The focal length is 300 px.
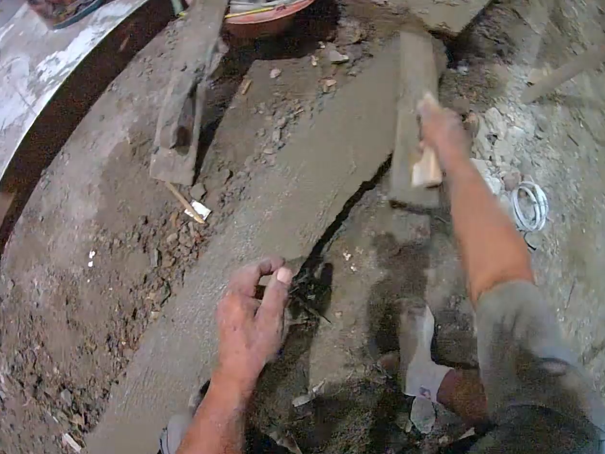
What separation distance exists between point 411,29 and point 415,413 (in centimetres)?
92.5

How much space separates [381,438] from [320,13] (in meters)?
1.111

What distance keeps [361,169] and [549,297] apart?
751 mm

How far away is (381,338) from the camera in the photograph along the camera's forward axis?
60.7 cm

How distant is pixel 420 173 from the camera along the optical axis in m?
0.475

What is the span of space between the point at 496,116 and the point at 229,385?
854 millimetres

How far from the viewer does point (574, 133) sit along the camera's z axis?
0.744 metres

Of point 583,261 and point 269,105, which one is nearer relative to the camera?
point 269,105

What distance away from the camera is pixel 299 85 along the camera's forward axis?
2.093 feet

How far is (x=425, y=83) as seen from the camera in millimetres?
511

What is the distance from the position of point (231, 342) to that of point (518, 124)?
958 millimetres

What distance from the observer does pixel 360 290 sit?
606mm

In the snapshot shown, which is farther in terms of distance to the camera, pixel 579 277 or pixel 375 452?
pixel 579 277

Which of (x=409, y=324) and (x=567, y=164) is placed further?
(x=567, y=164)

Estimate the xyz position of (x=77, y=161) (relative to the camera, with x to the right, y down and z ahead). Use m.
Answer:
(-0.553, -0.168, 0.562)

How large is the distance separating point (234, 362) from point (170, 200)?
1.427 ft

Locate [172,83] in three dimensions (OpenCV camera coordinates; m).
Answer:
(-0.251, -0.277, 0.482)

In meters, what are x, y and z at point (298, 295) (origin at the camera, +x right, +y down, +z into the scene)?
(-0.008, 0.141, 0.602)

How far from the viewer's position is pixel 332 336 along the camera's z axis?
1.958 ft

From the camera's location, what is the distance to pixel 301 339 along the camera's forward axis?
1.953ft

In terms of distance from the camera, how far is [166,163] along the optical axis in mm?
581
